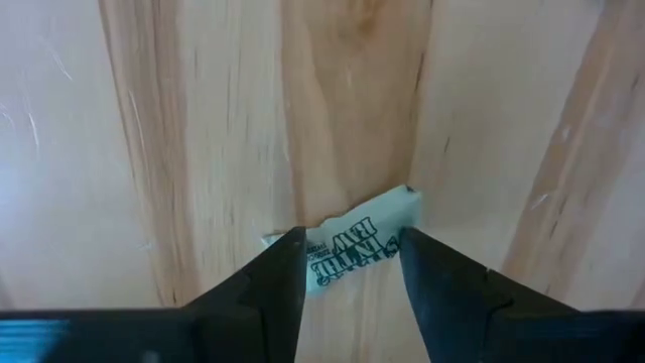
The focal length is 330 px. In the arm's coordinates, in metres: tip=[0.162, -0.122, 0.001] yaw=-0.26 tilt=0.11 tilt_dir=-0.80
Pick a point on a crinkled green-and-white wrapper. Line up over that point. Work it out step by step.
Crinkled green-and-white wrapper: at (353, 241)
Going straight down, the gripper lands at: (355, 241)
Gap right in the image ≈ -0.001 m
Gap up in the image ≈ 0.000 m
Image right, in the arm's axes = (cos(yaw), sin(yaw)) = (cos(-0.26), sin(-0.26)) = (0.966, -0.257)
Image up, in the arm's axes = (-sin(yaw), cos(yaw)) = (0.257, 0.966)
Move = gap right · image right + gap up · image up = -0.001 · (0.966, -0.257) + 0.000 · (0.257, 0.966) = (-0.001, 0.000) m
New position = tip + move = (0.162, -0.122) + (-0.001, 0.000) = (0.161, -0.122) m
Distance to move = √((-0.001)² + 0.000²) = 0.001 m
Lined up before moving (within 0.02 m)? 0.001 < 0.02, so yes
